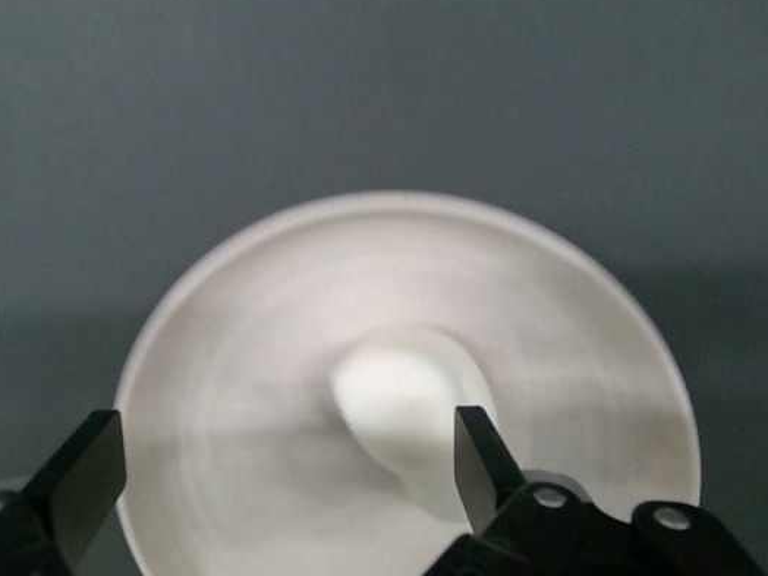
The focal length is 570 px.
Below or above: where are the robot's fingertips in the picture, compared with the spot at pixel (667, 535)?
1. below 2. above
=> 2. above
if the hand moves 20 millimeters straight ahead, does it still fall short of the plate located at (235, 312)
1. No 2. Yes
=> 2. Yes
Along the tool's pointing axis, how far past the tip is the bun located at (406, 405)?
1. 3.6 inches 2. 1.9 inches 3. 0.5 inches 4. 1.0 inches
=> 2. 1.9 inches
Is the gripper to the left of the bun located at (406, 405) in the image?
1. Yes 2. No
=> 1. Yes
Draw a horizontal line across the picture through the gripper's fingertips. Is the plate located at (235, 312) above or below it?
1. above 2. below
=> 1. above
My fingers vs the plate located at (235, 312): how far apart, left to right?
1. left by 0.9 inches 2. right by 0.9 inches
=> 1. left by 0.9 inches
